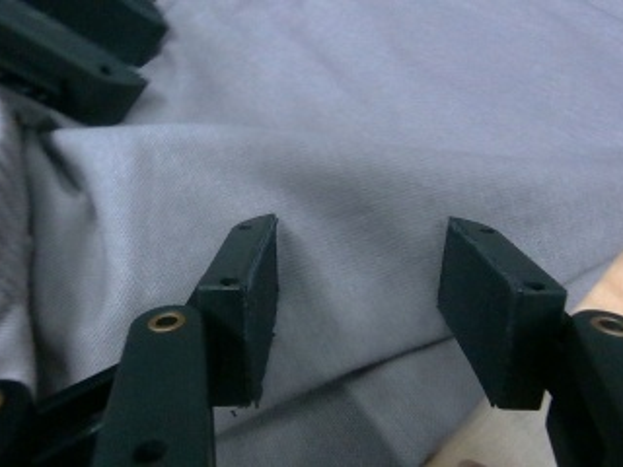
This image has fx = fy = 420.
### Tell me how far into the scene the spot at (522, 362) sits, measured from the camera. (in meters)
0.069

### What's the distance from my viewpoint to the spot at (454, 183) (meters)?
0.097

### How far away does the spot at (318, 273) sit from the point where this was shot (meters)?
0.095

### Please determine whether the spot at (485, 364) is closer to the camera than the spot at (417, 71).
Yes

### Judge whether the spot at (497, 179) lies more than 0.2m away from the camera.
No

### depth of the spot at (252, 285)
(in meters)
0.072

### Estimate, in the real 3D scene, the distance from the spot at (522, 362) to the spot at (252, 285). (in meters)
0.047

